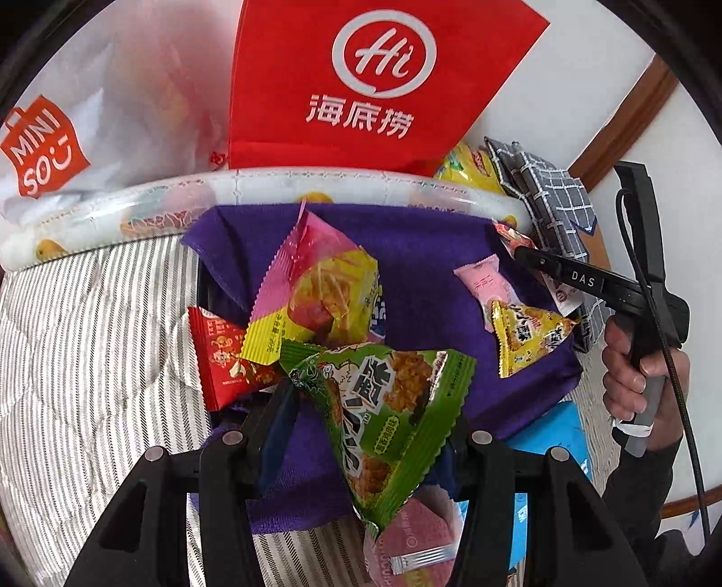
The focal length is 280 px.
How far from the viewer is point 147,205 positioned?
149 mm

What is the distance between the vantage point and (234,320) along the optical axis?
0.545 ft

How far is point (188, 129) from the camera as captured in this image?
6.65 inches

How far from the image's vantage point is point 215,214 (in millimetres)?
167

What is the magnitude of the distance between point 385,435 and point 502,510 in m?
0.043

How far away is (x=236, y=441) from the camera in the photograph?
2.81 inches

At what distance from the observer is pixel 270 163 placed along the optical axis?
0.223 m

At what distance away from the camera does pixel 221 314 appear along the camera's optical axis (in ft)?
0.529

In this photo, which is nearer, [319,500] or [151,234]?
[319,500]

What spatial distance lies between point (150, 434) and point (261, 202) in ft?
0.590

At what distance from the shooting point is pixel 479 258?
0.913 feet

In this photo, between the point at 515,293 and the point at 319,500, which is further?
the point at 515,293

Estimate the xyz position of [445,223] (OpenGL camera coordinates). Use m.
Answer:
(0.089, 0.091, -0.259)

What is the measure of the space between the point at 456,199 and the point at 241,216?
207 millimetres

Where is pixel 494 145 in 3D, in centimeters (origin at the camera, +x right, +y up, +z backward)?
(21.5, 26.3, -33.5)

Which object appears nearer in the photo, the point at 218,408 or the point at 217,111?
the point at 218,408

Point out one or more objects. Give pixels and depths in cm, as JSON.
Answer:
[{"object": "green triangular snack pack", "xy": [383, 406], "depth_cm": 8.2}, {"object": "purple cloth", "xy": [418, 265], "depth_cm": 24.9}]

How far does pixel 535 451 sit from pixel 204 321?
0.712 ft
